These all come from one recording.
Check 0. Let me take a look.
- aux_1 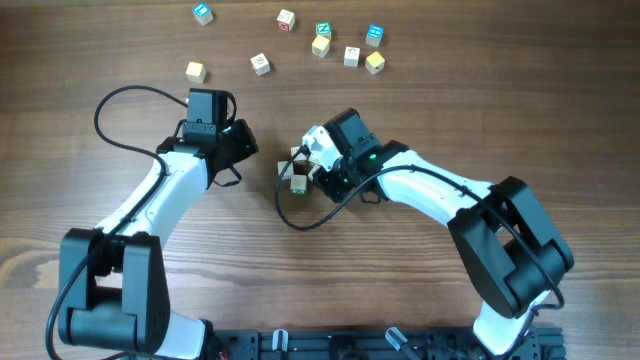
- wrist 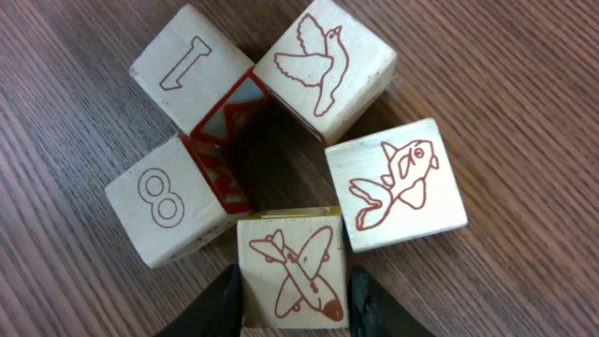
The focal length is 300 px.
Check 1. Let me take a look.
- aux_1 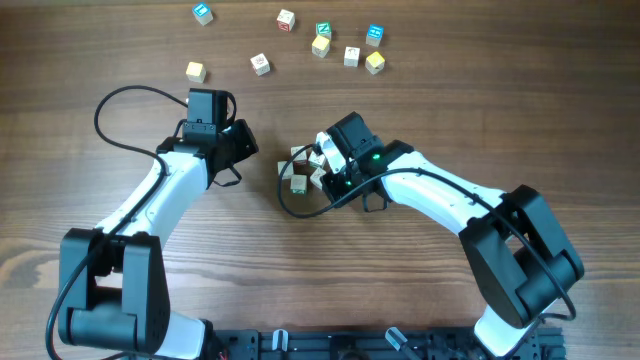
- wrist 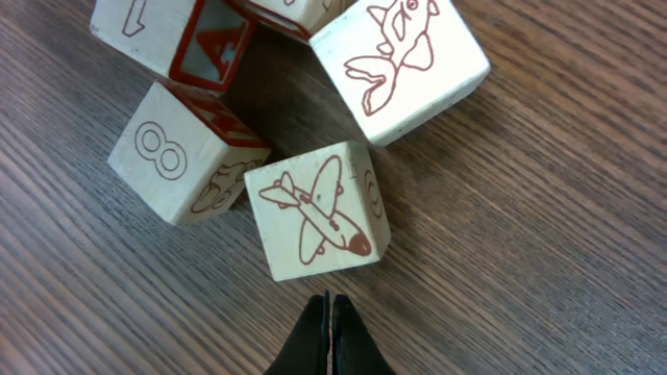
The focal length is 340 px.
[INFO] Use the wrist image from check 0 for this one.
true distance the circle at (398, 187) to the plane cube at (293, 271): 0.036 m
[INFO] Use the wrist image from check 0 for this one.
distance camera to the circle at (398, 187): 0.079 m
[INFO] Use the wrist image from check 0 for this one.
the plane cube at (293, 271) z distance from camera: 0.082 m
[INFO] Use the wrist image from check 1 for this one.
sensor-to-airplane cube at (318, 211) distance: 0.083 m
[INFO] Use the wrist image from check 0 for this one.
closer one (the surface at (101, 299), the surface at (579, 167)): the surface at (579, 167)
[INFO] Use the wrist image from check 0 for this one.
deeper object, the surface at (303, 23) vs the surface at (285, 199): the surface at (285, 199)
